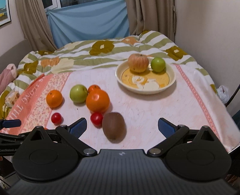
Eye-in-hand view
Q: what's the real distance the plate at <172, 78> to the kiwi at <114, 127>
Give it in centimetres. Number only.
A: 23.6
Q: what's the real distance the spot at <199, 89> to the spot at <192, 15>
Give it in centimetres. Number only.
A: 102.8
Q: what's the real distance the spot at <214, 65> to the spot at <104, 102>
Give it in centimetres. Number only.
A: 100.7
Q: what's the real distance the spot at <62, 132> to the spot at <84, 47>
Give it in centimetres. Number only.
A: 117.0
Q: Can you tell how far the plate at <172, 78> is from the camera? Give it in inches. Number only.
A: 12.8
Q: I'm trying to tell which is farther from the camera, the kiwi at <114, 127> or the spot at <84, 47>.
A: spot at <84, 47>
